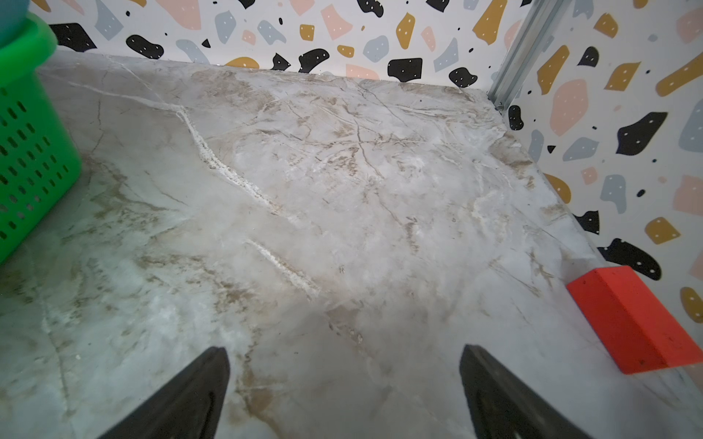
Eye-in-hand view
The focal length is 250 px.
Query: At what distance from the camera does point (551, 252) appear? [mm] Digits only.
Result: 211
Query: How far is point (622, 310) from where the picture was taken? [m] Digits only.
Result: 0.156
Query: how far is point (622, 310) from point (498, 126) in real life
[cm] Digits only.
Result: 24.1
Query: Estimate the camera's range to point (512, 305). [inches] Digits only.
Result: 7.1
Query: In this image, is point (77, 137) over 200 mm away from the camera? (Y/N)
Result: Y
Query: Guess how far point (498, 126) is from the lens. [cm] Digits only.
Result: 32.6
